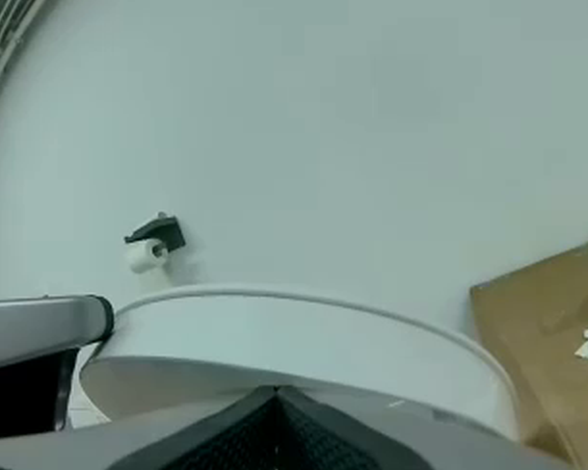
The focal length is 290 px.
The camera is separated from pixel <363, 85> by 63.8 cm.
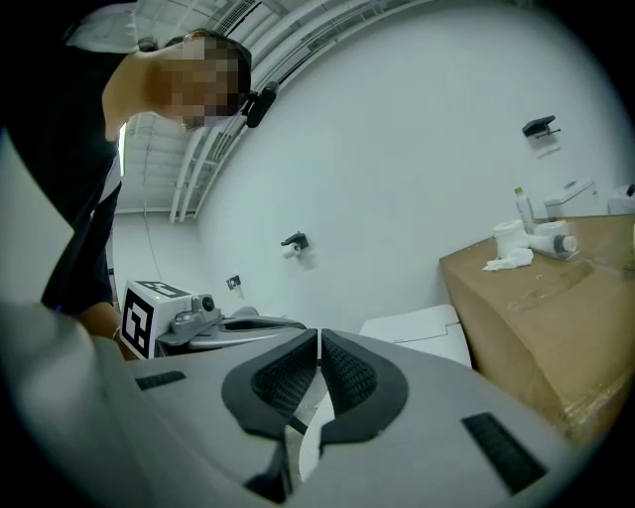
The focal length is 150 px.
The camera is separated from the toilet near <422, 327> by 44.6 cm.
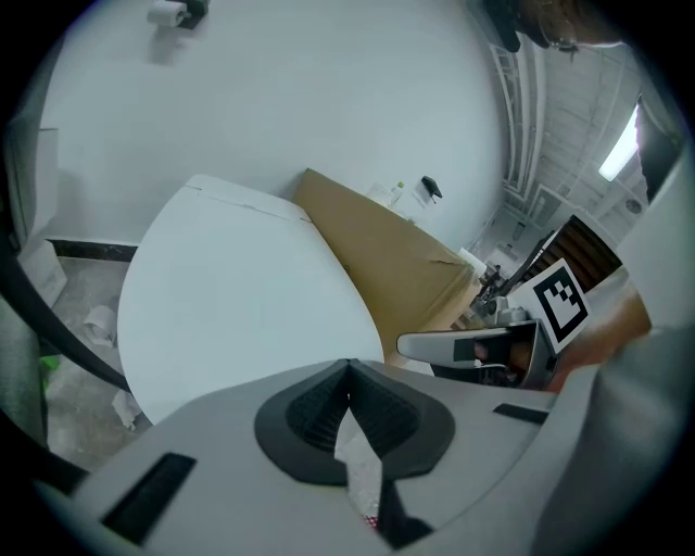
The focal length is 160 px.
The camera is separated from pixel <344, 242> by 44.5 cm.
